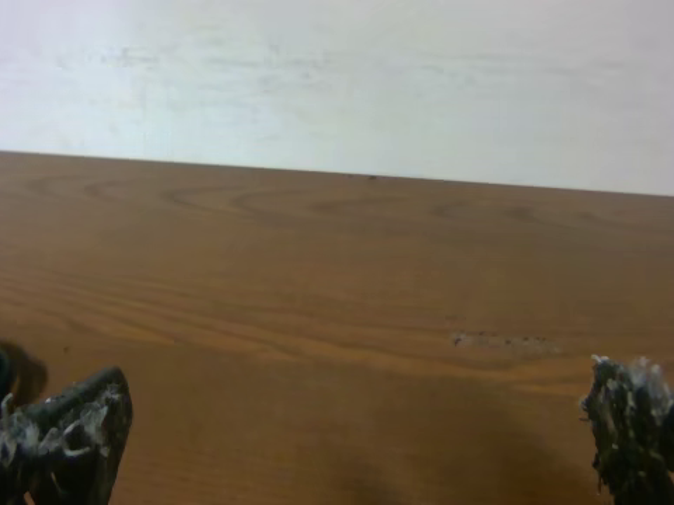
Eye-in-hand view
> farther from camera: the surface at (472, 260) than the surface at (636, 446)? Write 1 for yes and 0 for no.
1
> Depth estimate for the surface at (528, 35), please.
49.7 cm
> What's the camera depth reading for the surface at (464, 111)?
55.2 cm
> 10 cm: is the surface at (58, 453) farther than that from the camera? Write 1 for yes and 0 for no.
0
> Estimate how far from the lens the surface at (40, 465) is.
6.9 cm
